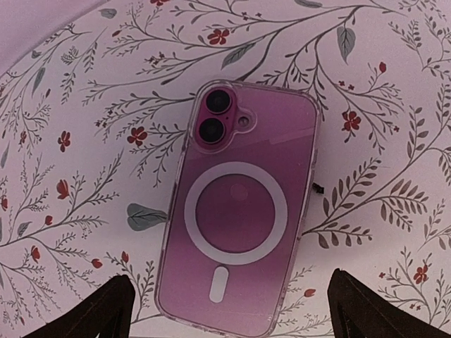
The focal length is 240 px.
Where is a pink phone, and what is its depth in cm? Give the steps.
Pixel: (242, 188)
Endpoints: (173, 193), (301, 221)
Size in pixels = sqrt((301 - 173)^2 + (221 - 193)^2) = 131 px
Real size: about 7.3 cm
Distance from the camera = focal length * real size / size in pixels = 240 * 7.3 / 131 = 13.4 cm
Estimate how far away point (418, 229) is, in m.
0.12
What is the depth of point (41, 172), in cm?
16.7
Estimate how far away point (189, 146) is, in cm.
13.6
